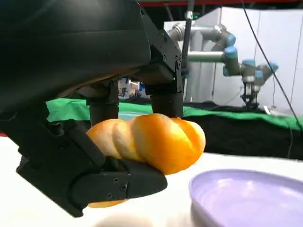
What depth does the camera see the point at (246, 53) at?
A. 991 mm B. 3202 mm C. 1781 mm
C.
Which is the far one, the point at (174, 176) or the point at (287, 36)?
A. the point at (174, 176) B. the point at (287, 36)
B.
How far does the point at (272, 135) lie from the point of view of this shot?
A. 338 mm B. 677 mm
B.
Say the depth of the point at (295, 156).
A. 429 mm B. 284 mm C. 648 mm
C.
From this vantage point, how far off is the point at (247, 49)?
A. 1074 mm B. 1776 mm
B.
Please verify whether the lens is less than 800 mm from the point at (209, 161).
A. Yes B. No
A.
